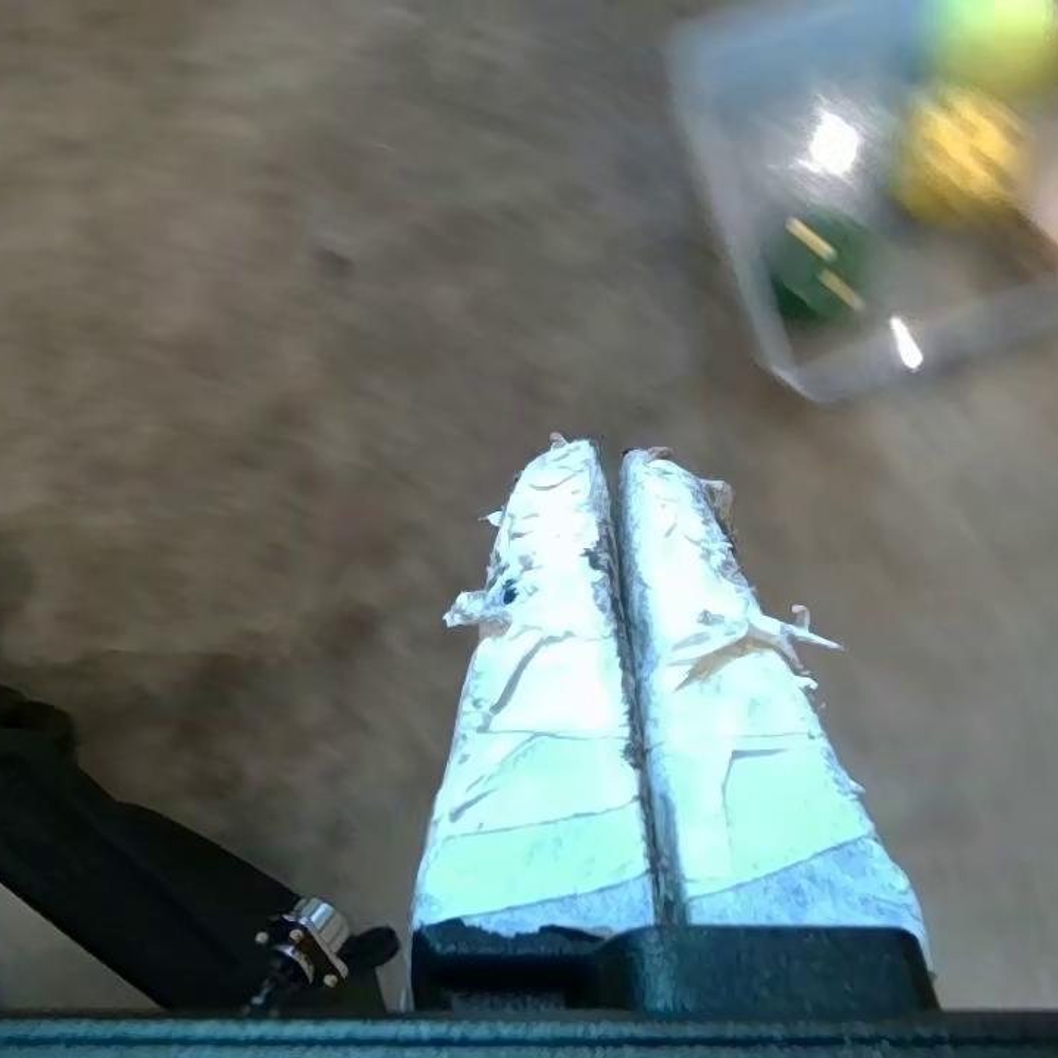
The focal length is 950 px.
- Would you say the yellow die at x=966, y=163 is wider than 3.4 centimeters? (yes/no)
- Yes
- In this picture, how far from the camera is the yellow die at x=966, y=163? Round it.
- Roughly 50 centimeters
